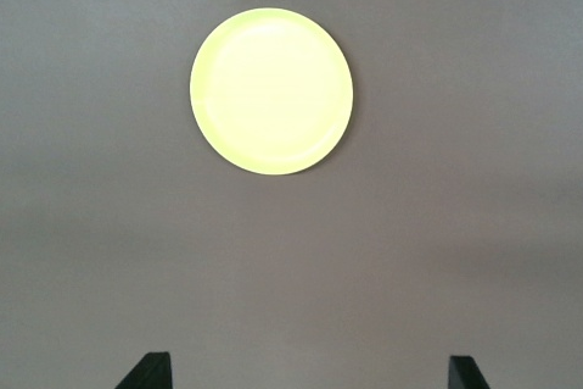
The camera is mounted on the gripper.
The yellow plate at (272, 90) — how far ahead of the fingertips along the approach axis in centimetres?
~39.9 centimetres
How far sideways must you move the gripper to be aligned with the yellow plate in centimetres?
7.1 centimetres left
Find how much the yellow plate is above or below the end effector axis, per the wrist camera. In centimetres, please.
13.6 centimetres up
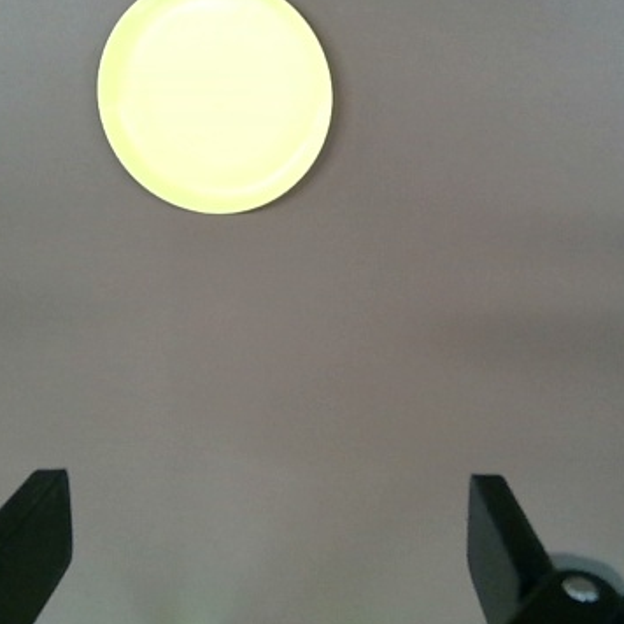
The yellow plate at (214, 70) — how far ahead of the fingertips along the approach axis in centimetres?
~39.6 centimetres
How far sideways must you move the gripper to be aligned with the yellow plate in centimetres?
7.1 centimetres left
Find how much the yellow plate is above or below the end effector axis, per the wrist camera. In centimetres, please.
15.3 centimetres up
